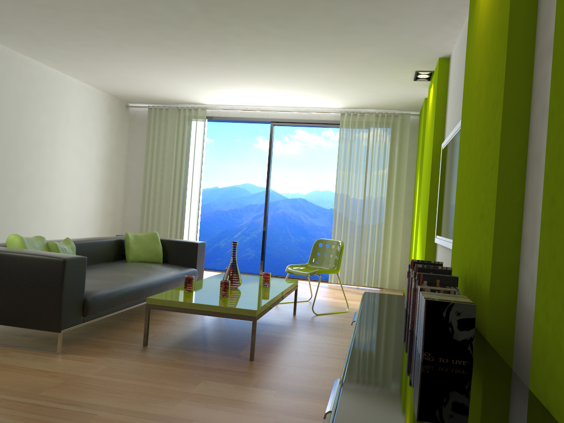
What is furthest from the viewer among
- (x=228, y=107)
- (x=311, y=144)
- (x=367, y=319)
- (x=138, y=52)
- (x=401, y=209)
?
(x=311, y=144)

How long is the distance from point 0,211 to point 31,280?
113 inches

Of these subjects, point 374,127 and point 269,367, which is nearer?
point 269,367

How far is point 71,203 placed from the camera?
267 inches

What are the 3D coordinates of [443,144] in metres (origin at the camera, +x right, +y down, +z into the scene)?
(1.48, -0.61, 4.46)

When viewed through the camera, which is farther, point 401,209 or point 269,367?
point 401,209

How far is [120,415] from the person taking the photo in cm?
232

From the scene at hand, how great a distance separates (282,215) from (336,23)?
9.88 metres

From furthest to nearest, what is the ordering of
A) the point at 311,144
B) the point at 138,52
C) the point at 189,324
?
the point at 311,144, the point at 138,52, the point at 189,324

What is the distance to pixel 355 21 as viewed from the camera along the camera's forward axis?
403 centimetres

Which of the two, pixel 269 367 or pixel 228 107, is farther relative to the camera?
pixel 228 107

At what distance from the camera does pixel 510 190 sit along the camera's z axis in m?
1.90

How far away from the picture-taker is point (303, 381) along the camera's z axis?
297cm

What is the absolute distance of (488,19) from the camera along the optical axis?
2334 millimetres

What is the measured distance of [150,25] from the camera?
14.6 feet

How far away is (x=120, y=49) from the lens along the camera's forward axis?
5219mm

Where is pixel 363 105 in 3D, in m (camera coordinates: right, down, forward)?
(1.16, -1.52, 7.00)

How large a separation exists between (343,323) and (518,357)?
2.95 meters

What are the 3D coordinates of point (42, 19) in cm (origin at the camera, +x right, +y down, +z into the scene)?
(-221, -177, 449)

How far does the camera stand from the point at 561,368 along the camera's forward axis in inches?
44.6

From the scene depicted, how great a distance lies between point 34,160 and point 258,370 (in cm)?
440

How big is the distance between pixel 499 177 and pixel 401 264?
5.46 metres

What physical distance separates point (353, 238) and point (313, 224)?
6.47 m
